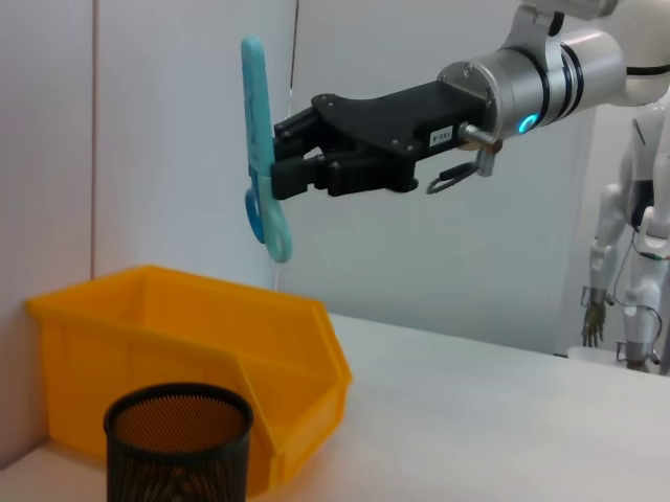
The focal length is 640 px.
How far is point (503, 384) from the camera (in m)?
0.699
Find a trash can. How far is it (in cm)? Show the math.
Pixel: (273, 344)
Endpoints: (39, 345), (343, 413)
Apparent span = √((343 - 39)² + (413 - 345)²) = 312 px
Physical span ≈ 24.0 cm
Depth = focal length × physical span / apparent span = 640 × 24.0 / 312 = 49.2 cm
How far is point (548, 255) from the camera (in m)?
0.829
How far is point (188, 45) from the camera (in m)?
0.609
